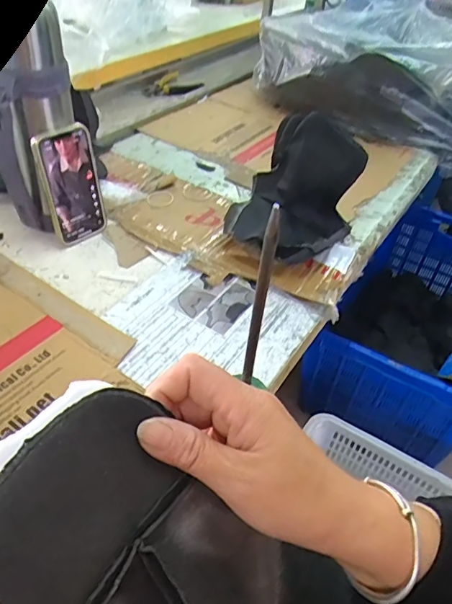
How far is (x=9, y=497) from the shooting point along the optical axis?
0.675 ft

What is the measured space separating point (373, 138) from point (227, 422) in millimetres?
901

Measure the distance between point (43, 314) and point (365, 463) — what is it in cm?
83.9

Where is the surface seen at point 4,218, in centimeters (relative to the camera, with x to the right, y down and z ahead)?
(-32.4, -12.3, 68.5)

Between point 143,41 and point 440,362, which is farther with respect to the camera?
point 440,362

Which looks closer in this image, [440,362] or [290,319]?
[290,319]

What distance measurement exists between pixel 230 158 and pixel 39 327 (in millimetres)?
518

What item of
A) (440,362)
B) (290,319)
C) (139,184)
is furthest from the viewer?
(440,362)

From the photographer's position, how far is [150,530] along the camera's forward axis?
0.24 m

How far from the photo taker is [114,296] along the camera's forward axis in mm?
589

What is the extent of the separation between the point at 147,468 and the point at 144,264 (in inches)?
16.58

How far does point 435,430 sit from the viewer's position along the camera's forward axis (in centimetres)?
113.4

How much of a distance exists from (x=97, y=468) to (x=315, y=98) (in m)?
0.98

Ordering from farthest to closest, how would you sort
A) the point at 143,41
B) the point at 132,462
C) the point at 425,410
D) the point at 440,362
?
1. the point at 440,362
2. the point at 143,41
3. the point at 425,410
4. the point at 132,462

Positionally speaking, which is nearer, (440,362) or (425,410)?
(425,410)

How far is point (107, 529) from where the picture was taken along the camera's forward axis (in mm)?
233

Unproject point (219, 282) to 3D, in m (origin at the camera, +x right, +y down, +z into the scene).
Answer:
(-0.008, -0.025, 0.622)

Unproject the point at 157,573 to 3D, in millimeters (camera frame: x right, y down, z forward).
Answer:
(-35, 138, 238)

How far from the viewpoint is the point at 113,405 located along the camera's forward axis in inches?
9.38

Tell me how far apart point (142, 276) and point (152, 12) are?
0.96 m

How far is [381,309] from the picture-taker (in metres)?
1.58

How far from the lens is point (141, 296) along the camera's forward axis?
59.5 centimetres

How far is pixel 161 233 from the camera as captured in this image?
2.263 feet
